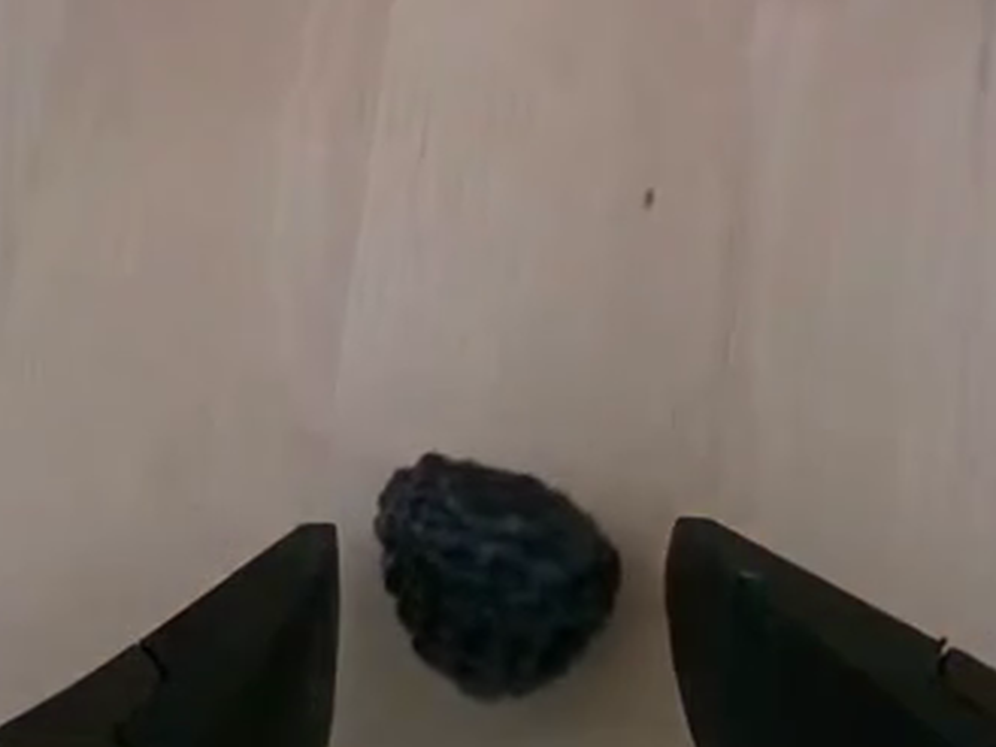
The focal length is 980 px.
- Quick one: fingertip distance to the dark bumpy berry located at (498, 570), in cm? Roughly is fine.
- 1 centimeter
